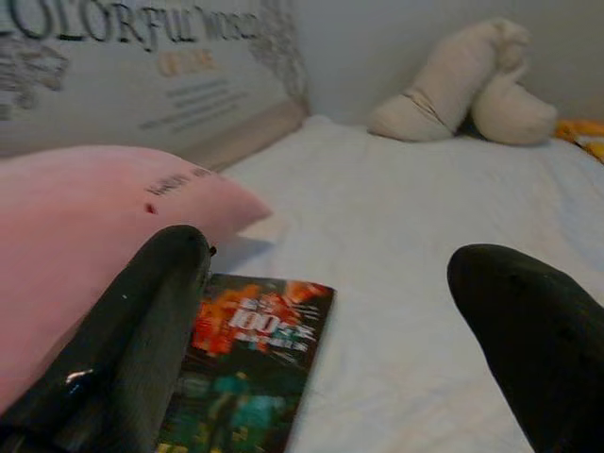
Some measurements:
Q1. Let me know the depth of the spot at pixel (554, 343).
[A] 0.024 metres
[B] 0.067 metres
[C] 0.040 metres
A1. B

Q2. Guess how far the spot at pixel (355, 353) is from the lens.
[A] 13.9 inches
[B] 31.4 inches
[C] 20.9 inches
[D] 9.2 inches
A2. A

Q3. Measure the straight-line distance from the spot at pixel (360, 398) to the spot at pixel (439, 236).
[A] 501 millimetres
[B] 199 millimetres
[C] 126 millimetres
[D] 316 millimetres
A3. D

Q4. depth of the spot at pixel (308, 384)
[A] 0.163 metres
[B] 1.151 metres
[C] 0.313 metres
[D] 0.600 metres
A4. C

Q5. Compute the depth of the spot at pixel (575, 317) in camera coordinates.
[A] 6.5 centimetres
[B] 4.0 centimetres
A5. A

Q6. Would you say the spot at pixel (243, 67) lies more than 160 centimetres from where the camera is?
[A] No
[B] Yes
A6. A

